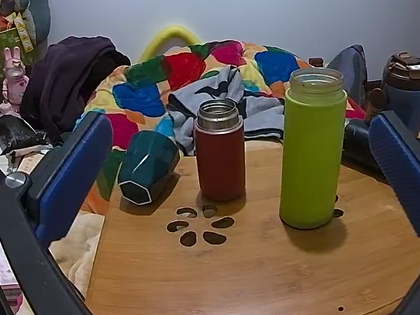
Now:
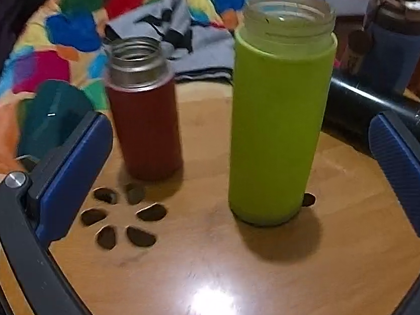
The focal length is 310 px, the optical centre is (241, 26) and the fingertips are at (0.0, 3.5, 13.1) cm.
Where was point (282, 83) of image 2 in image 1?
[313, 121]
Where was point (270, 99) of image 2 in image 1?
[306, 132]
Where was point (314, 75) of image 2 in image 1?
[333, 116]
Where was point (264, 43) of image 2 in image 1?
[302, 98]
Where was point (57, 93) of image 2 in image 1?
[152, 139]
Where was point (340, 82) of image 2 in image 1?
[362, 130]
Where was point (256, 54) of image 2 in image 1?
[297, 104]
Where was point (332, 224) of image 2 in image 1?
[355, 229]
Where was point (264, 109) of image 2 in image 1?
[302, 138]
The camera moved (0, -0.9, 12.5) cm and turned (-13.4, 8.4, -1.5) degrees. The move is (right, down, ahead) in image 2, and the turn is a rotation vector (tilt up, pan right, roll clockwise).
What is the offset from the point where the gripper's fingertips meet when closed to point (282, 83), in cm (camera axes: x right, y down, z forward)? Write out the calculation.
Match in image 1: (313, 121)
Lens distortion: too large to triangulate
Estimated depth ≈ 16.6 cm
Right of the camera = (x − centre x) × depth / focal length = (282 − 241) × 16.6 / 310 = 2.2 cm
Down from the camera = (y − centre y) × depth / focal length = (83 − 26) × 16.6 / 310 = 3.1 cm
Offset = (right, down, depth) − fingertips = (2.2, 3.1, 16.6) − (0.0, 3.5, 13.1) = (2.2, -0.4, 3.5) cm
Between the fingers? no
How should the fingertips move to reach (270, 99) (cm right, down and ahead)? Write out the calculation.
Match in image 1: (306, 132)
Lens distortion: too large to triangulate
Estimated depth ≈ 17.1 cm
Right of the camera = (x − centre x) × depth / focal length = (270 − 241) × 17.1 / 310 = 1.6 cm
Down from the camera = (y − centre y) × depth / focal length = (99 − 26) × 17.1 / 310 = 4.0 cm
Offset = (right, down, depth) − fingertips = (1.6, 4.0, 17.1) − (0.0, 3.5, 13.1) = (1.6, 0.5, 4.0) cm
Between the fingers? no
